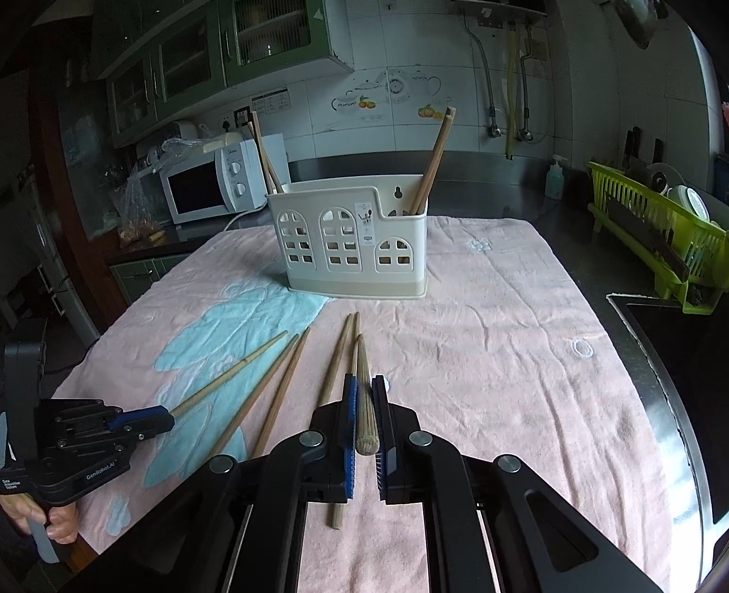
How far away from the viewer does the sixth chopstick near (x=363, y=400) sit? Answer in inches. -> About 4.1 in.
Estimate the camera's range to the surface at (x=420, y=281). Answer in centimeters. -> About 35.4 cm.
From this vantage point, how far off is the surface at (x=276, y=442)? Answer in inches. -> About 8.4 in.
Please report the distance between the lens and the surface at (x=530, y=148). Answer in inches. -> About 35.2 in.
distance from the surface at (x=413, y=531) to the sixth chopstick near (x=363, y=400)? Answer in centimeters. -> About 12.5 cm.
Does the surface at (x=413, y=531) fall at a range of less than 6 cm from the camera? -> No.
